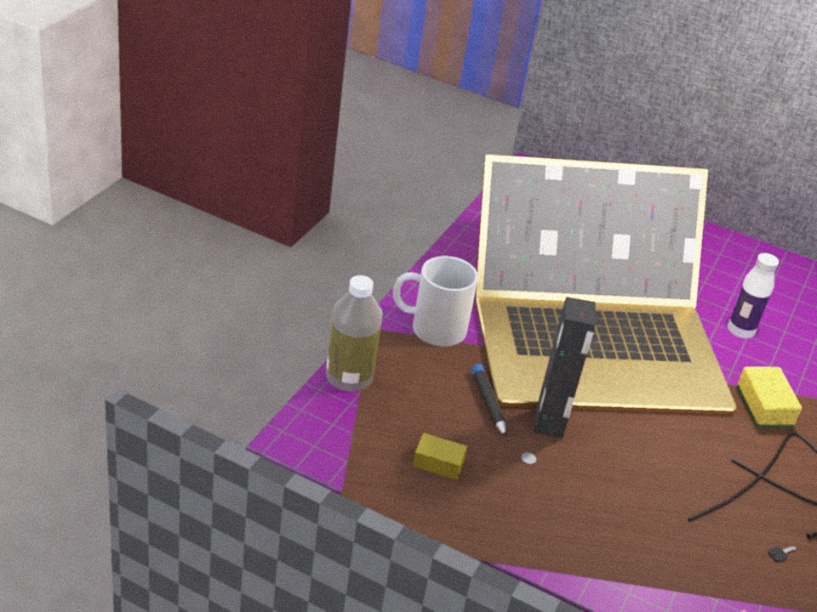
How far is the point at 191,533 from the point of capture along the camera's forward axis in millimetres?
1240

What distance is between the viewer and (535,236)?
1.838m

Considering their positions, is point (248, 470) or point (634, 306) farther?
point (634, 306)

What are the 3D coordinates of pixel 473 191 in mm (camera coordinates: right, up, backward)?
(176, 310, -3256)

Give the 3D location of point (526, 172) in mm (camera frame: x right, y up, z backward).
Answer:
(179, 202, -1825)

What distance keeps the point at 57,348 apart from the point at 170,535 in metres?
1.405

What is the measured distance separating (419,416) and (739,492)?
435mm

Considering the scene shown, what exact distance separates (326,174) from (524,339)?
4.316 ft

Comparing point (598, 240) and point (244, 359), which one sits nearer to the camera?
point (598, 240)

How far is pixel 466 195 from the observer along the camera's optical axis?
3235 millimetres

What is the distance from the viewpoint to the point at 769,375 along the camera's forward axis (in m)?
1.731

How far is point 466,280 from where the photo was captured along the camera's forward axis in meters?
1.756

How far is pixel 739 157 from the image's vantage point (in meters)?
2.020

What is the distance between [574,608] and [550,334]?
76.1 cm

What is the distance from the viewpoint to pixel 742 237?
2.083m

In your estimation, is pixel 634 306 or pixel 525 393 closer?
pixel 525 393

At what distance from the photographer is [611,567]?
4.808 feet
